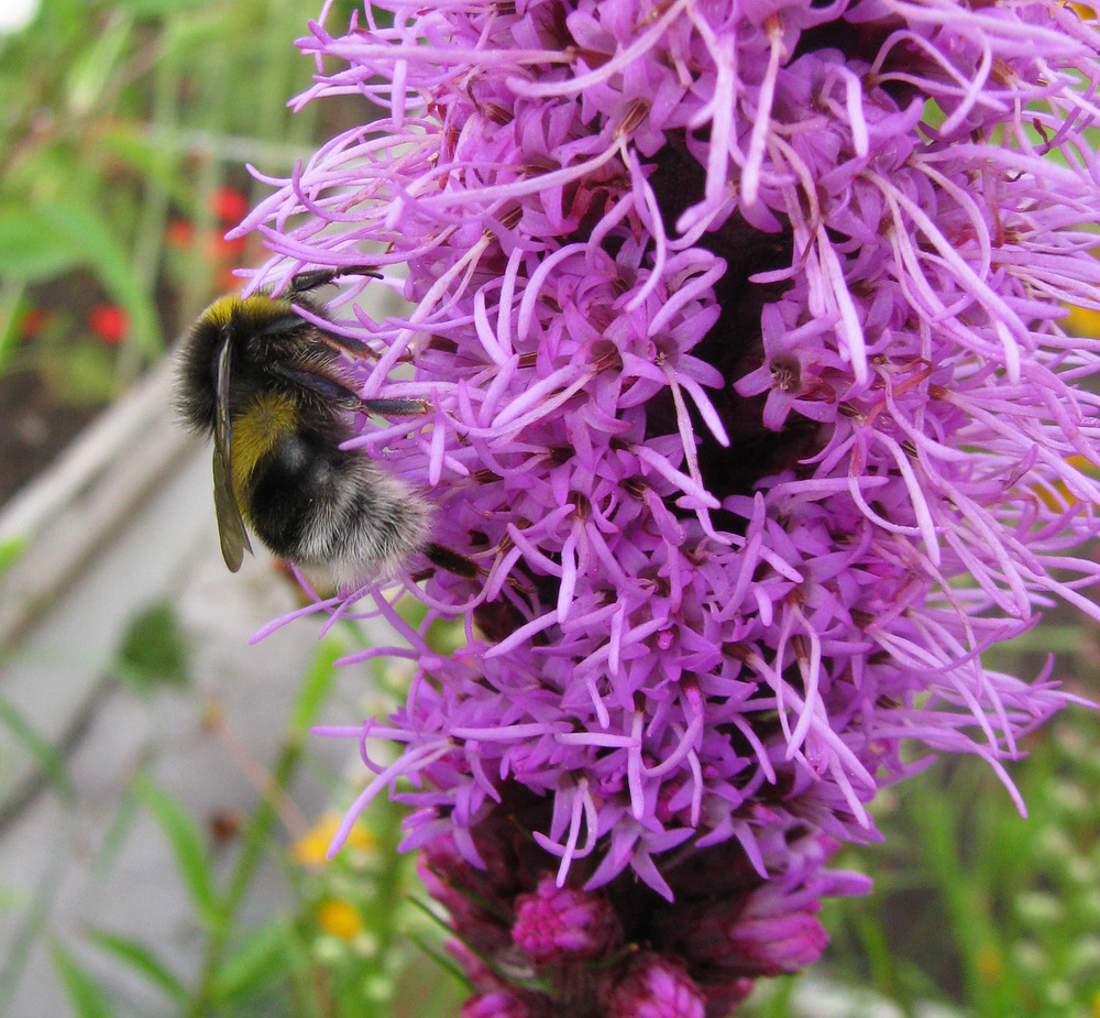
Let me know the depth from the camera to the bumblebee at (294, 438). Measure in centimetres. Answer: I'd estimate 9.0 centimetres.
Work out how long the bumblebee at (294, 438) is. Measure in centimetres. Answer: That's around 1.7 centimetres.
